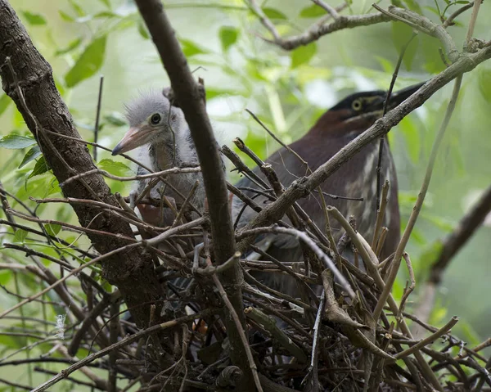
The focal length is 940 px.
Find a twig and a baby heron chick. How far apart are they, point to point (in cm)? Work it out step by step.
Twig: at (417, 203), depth: about 75.5 cm
Baby heron chick: at (161, 152), depth: about 96.9 cm
Difference in the image plane: about 23.1 cm
Depth difference = 96.9 - 75.5 = 21.4 cm
Distance = sqrt(difference in the image plane^2 + depth difference^2) = sqrt(23.1^2 + 21.4^2) = 31.5 cm
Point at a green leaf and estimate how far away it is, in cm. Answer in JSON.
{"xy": [87, 62], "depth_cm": 101.0}
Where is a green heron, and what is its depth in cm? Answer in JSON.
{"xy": [337, 183], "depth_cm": 106.7}
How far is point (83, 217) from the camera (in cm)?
79.0
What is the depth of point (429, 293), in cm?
127.0
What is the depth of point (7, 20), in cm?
74.6
